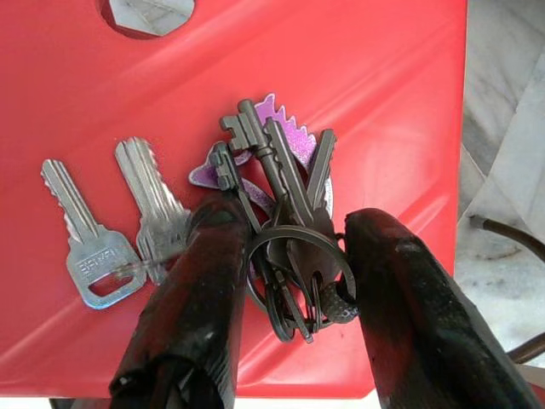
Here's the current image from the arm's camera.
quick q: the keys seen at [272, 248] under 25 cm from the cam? Yep.
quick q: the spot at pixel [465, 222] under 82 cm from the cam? Yep.
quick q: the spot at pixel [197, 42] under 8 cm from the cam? Nope.
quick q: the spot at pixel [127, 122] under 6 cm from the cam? Nope.
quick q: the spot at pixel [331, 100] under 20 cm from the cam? Yep.
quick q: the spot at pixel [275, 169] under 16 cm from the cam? Yep.
